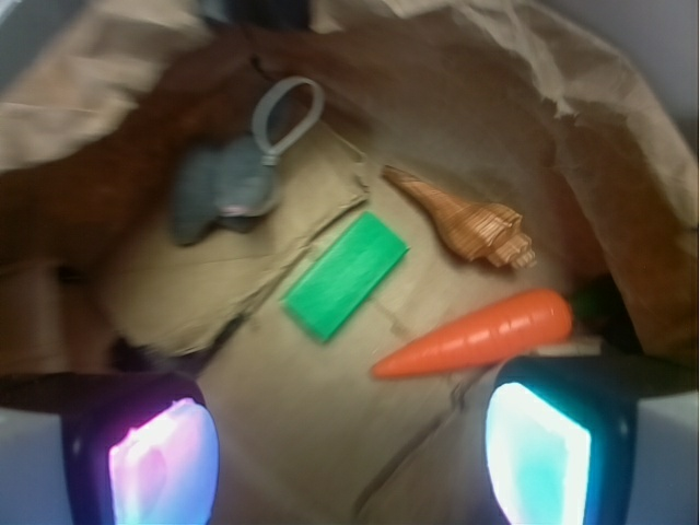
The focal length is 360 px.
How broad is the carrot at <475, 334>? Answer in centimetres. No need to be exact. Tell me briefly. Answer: roughly 2 cm
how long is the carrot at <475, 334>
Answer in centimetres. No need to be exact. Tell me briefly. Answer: I'd guess 10 cm.
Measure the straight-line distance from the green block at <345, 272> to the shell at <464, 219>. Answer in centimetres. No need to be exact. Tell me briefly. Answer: My estimate is 6 cm.
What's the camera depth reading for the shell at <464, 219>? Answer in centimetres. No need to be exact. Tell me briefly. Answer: About 17 cm.
